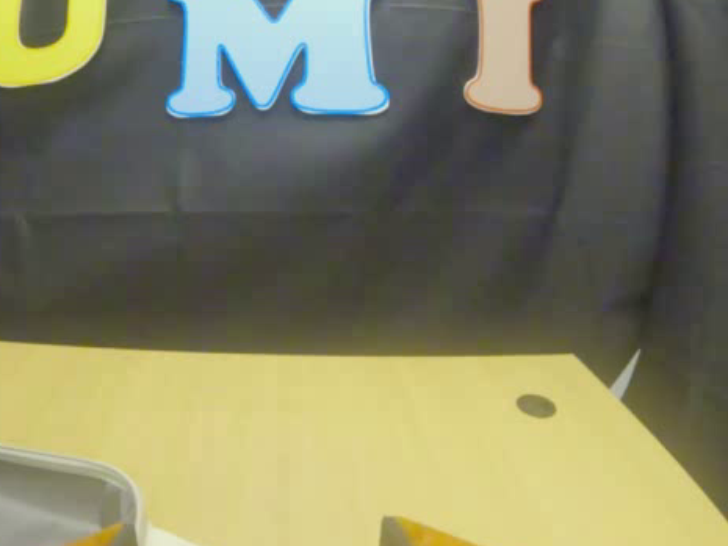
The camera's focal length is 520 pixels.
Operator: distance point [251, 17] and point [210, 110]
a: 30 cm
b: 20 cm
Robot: b
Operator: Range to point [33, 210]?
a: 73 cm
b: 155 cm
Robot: a
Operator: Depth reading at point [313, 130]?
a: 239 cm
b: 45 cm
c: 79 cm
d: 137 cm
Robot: c
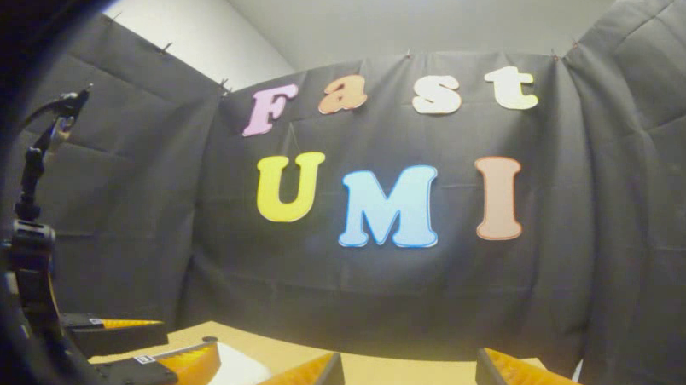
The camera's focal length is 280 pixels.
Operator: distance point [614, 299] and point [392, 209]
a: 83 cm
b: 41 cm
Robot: a
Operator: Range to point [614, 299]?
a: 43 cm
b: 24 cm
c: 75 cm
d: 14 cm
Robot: a
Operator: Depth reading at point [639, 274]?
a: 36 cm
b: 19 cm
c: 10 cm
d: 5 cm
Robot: a
